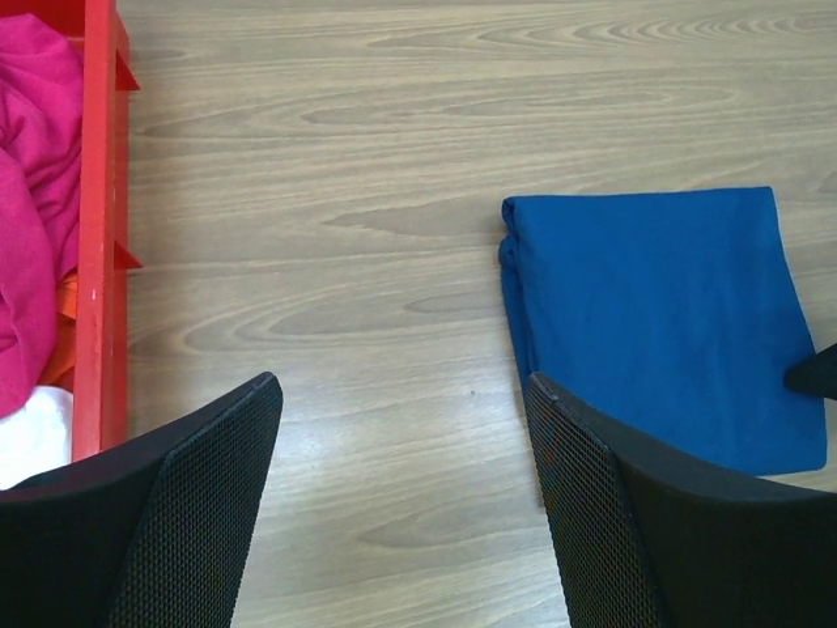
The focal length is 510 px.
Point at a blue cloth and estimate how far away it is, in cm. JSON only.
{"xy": [651, 301], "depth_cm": 37.3}
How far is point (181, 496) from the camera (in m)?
0.089
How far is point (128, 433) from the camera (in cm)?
32.2
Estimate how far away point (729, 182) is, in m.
0.439
